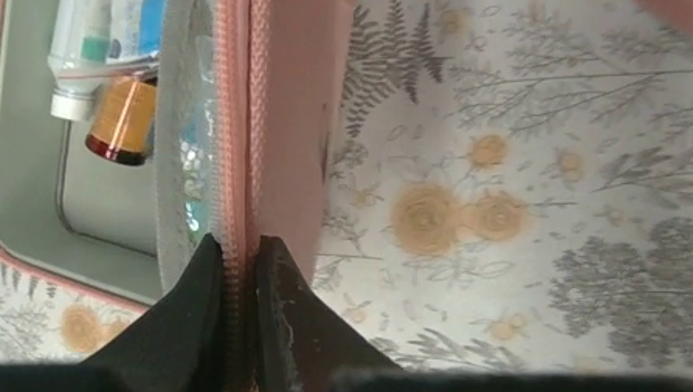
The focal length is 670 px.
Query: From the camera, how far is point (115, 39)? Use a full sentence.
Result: From where the picture was taken, point (115, 39) is about 42.9 cm away.
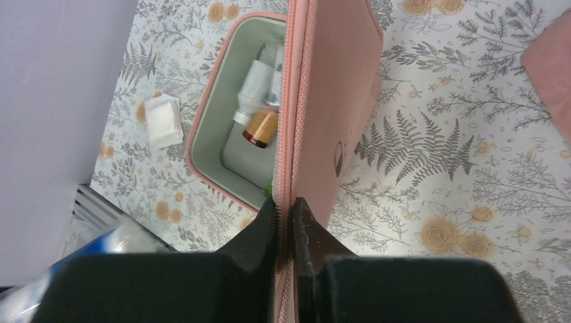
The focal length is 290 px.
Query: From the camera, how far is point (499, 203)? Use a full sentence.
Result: From where the picture was taken, point (499, 203) is about 34.3 cm away.
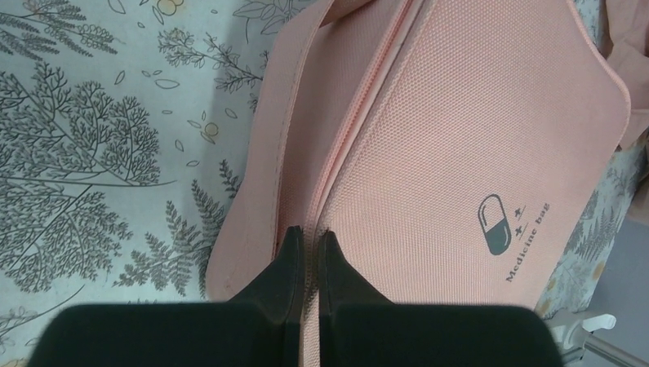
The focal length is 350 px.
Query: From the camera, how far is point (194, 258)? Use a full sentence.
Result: From where the picture was taken, point (194, 258) is about 20.7 cm away.
